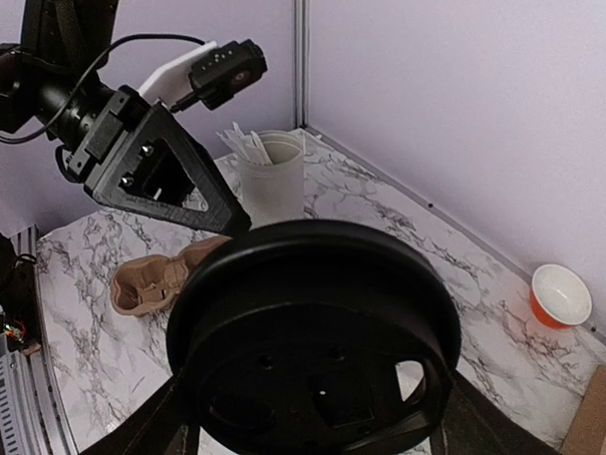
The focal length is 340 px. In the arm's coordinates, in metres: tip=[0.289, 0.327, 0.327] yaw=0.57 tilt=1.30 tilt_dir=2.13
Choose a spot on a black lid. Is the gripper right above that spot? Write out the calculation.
Black lid: pixel (314, 335)
Where the gripper would land: (314, 387)
Gap right in the image ≈ 0.000 m
Gap up in the image ≈ 0.001 m
Image right, in the arm's axes = (cos(yaw), sin(yaw)) = (cos(0.57), sin(0.57)) = (0.842, 0.540)
Image up, in the arm's axes = (-sin(yaw), cos(yaw)) = (-0.540, 0.842)
Move = gap right × image right + gap up × image up = 0.000 × (0.842, 0.540) + 0.001 × (-0.540, 0.842) = (-0.001, 0.001) m
Target = tip + move = (0.289, 0.327) + (-0.001, 0.001) = (0.288, 0.328) m
Length of the move = √((-0.001)² + 0.001²) = 0.001 m
Lined up (within 0.02 m)? 0.001 < 0.02, so yes
